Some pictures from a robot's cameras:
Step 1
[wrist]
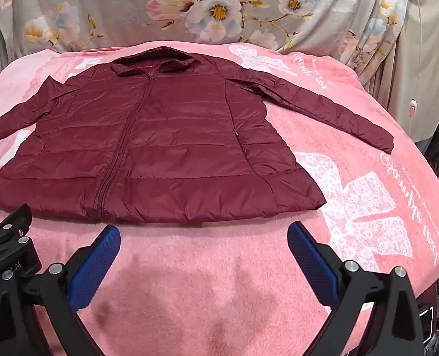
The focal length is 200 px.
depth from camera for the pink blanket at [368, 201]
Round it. 28 cm
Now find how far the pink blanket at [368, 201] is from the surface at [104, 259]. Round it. 37 cm
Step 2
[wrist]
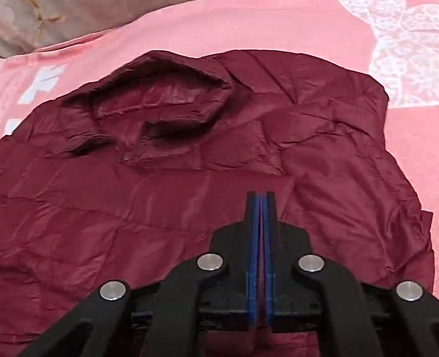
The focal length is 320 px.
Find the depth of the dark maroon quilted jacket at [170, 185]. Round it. 29 cm
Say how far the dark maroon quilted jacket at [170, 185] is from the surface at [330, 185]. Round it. 14 cm
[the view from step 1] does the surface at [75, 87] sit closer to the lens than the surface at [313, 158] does no
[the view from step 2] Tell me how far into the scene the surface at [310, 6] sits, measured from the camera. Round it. 40 cm
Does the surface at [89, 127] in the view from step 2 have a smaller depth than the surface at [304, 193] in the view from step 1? no
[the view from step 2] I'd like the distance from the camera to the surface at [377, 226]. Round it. 19 cm
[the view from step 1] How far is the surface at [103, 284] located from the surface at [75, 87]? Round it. 52 cm
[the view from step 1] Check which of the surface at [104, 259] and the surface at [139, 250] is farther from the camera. the surface at [139, 250]
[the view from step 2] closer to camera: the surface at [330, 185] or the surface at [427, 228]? the surface at [427, 228]
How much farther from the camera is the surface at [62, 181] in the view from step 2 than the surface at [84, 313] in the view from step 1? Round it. 20 cm
